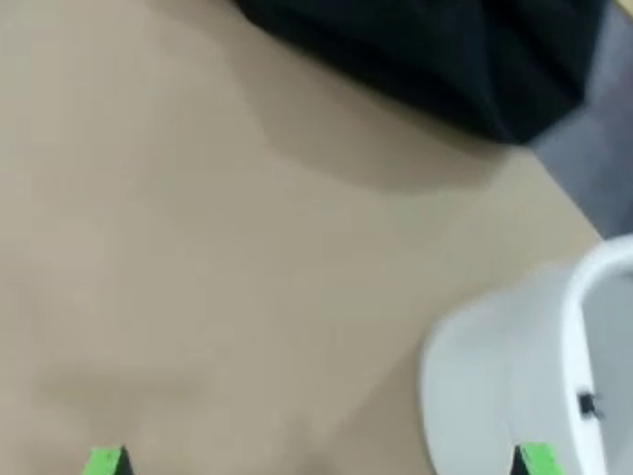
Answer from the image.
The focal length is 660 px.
If I'm looking through this camera, how far away is the spot at (228, 423)?
A: 12.7 inches
B: 2.9 inches
C: 26.7 inches
D: 6.1 inches
Answer:
A
Which of these two is further from the camera: the white bin seen at (526, 381), the spot at (279, 222)?
A: the white bin seen at (526, 381)
B: the spot at (279, 222)
Answer:
B
So how much further back is the spot at (341, 366) than the spot at (504, 335), then?
A: 0.8 inches
B: 1.5 inches
C: 2.5 inches
Answer:
C
I need to know if the spot at (435, 130) is closer than 11 inches to the camera.
A: No
B: Yes
Answer:
A
